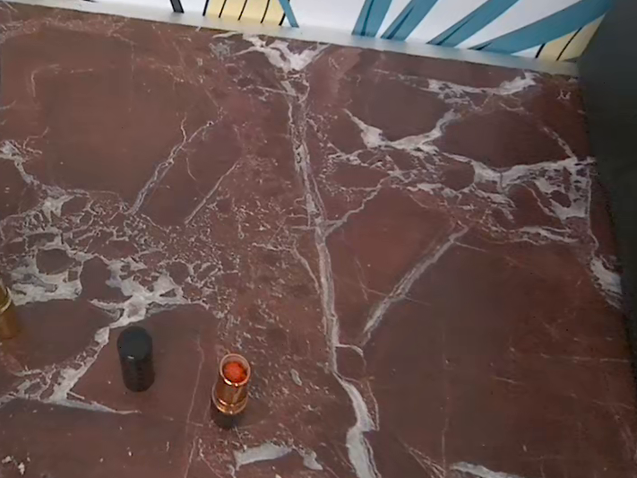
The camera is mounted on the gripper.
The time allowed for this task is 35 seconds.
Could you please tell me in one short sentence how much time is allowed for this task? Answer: The time allowed is 35 seconds.
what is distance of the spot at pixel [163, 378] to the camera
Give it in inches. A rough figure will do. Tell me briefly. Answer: In camera coordinates, the spot at pixel [163, 378] has a depth of 14 in.
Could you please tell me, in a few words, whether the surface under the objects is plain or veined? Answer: Veined, like marble.
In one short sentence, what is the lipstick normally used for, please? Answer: It is normally used to add colour to the lips.
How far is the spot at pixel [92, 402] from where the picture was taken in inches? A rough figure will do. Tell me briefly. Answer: In camera coordinates, the spot at pixel [92, 402] has a depth of 14 in.
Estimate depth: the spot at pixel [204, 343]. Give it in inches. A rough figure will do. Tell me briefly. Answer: Looking through the camera, the spot at pixel [204, 343] is about 15 in away.
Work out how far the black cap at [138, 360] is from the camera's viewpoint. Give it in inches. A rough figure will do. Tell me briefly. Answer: From the viewpoint of this photo, the black cap at [138, 360] is 13 in away.
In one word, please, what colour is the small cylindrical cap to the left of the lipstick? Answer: Black
